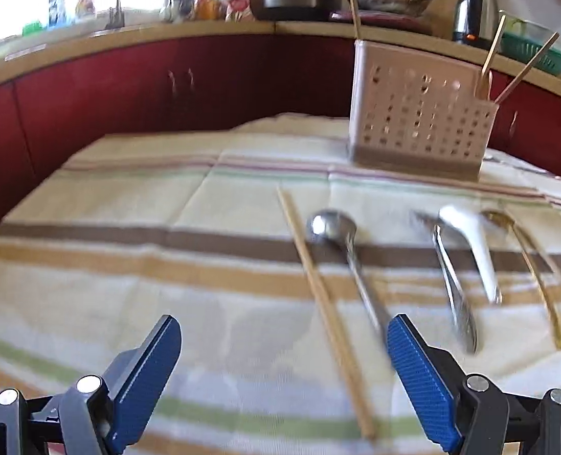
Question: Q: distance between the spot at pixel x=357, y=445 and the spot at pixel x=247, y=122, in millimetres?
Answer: 953mm

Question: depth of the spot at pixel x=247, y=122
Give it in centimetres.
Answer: The spot at pixel x=247, y=122 sits about 95.4cm away.

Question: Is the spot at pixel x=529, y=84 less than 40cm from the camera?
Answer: no

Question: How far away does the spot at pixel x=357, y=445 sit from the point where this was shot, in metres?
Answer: Its depth is about 0.116m.

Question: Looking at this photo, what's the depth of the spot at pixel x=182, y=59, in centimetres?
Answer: Roughly 66.7cm from the viewpoint.

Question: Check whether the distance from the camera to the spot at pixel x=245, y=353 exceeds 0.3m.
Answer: no

